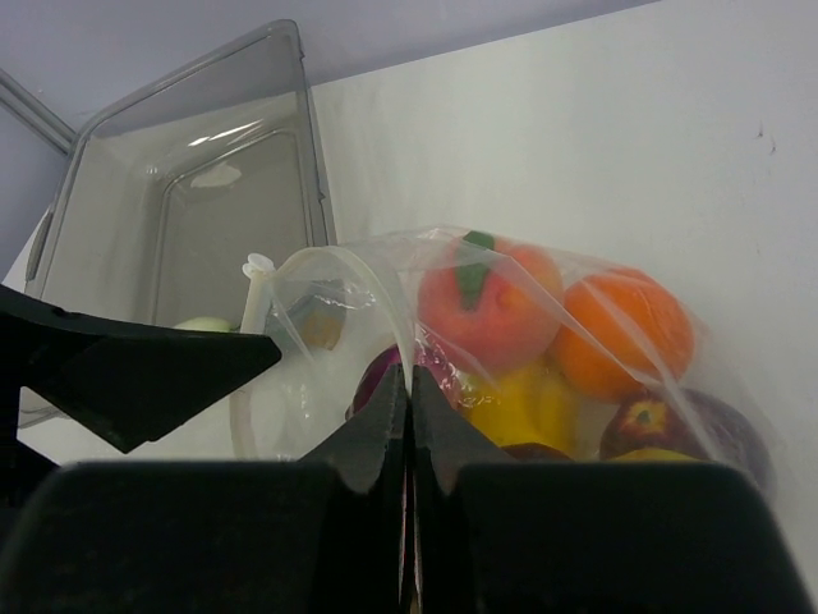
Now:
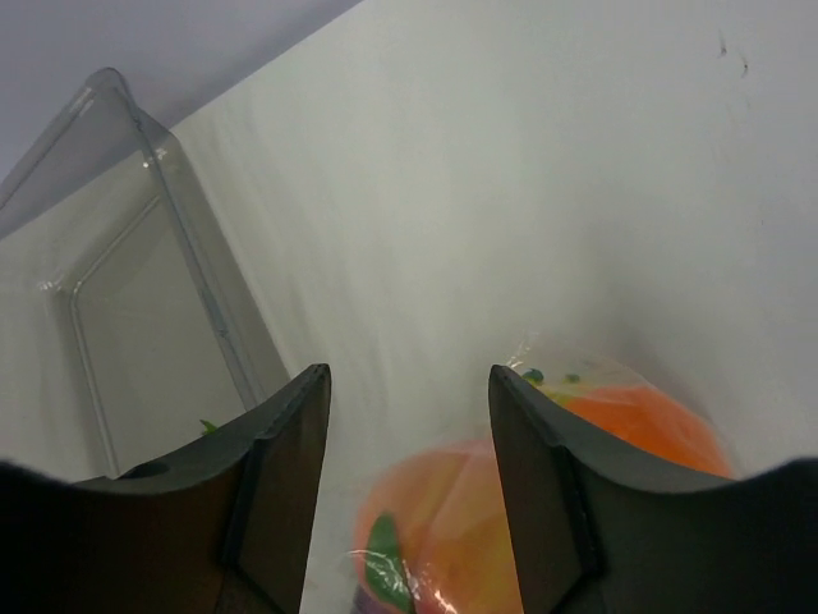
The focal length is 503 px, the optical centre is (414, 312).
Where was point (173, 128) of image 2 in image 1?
[312, 86]
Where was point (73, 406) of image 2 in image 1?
[135, 264]
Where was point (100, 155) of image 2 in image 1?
[246, 84]
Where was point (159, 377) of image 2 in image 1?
[221, 260]
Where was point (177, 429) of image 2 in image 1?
[221, 301]
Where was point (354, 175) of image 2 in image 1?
[447, 152]
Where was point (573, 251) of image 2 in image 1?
[605, 240]
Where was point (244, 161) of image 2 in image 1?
[359, 123]
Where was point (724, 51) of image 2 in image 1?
[760, 135]
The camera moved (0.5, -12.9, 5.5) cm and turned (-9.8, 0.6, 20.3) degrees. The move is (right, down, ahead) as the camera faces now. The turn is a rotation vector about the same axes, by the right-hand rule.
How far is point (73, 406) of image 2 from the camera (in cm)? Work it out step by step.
Match in image 1: (135, 264)
Lens distortion: small
Without the rotation = (135, 264) rotated by (9.8, -0.6, -20.3) degrees = (110, 281)
Disparity in y = 281 - 406 = -125 px
Pixels from centre = 281 - 312 = -31 px
Depth = (focal length * move down - pixels from centre * move ahead) / disparity = (503 * (-12.9) - (-31) * 5.5) / (-125) = (-6488.7 - (-170.5)) / (-125) = -6318.2 / (-125) = 50.5 cm
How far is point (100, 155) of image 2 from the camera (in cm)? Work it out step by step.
Match in image 1: (246, 84)
Lens distortion: small
Without the rotation = (246, 84) rotated by (9.8, -0.6, -20.3) degrees = (134, 55)
Disparity in y = 55 - 155 = -100 px
Pixels from centre = 55 - 312 = -257 px
Depth = (focal length * move down - pixels from centre * move ahead) / disparity = (503 * (-12.9) - (-257) * 5.5) / (-100) = (-6488.7 - (-1413.5)) / (-100) = -5075.2 / (-100) = 50.8 cm
